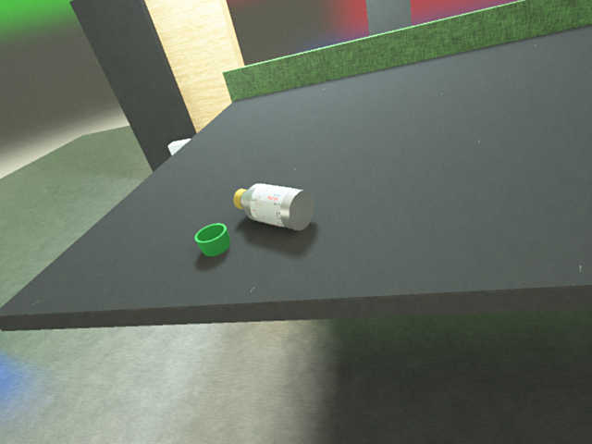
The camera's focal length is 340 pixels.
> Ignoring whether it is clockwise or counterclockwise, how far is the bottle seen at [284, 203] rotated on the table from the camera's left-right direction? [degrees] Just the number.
37
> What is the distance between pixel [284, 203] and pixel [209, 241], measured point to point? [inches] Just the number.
4
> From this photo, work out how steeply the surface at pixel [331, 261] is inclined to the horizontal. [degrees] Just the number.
0
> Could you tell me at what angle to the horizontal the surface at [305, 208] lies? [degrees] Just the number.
90
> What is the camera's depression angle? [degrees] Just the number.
31
